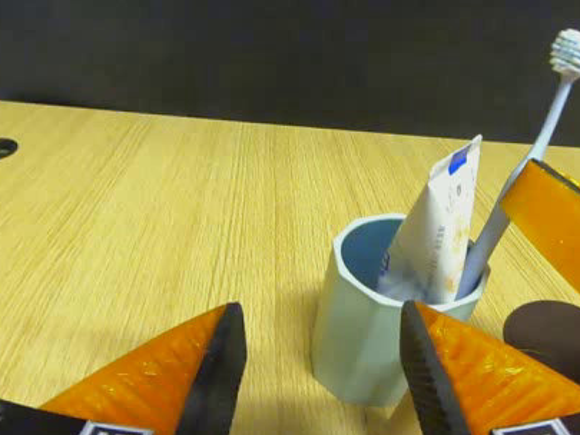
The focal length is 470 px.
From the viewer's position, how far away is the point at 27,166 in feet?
1.340

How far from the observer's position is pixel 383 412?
236 millimetres

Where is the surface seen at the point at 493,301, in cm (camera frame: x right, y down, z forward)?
(14.9, 7.7, 31.6)

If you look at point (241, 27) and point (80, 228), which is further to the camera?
point (241, 27)

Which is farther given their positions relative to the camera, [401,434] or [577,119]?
[577,119]

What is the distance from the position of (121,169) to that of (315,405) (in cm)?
31.2

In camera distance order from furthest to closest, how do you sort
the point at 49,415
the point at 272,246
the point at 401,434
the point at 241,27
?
the point at 241,27 > the point at 272,246 > the point at 401,434 > the point at 49,415

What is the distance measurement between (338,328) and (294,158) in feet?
1.009

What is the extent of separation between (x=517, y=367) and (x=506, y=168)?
46.7 cm

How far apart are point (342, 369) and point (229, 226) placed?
186 mm

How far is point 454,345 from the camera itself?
121 millimetres

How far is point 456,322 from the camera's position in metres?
0.134

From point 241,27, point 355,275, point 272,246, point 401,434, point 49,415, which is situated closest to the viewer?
point 49,415

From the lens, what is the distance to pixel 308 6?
45.9cm

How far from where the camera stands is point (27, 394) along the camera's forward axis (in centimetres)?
21.0

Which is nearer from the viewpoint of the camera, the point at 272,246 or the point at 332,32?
the point at 272,246

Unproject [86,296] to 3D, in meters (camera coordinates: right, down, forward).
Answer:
(-0.136, 0.066, 0.285)

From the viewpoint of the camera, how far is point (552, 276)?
34.1 cm

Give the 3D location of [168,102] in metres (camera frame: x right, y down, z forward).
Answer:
(-0.153, -0.157, 0.537)

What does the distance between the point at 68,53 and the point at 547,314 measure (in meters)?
0.598

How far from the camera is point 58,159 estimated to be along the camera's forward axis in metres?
0.427

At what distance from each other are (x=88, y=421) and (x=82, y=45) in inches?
21.24

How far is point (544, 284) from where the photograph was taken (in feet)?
1.091
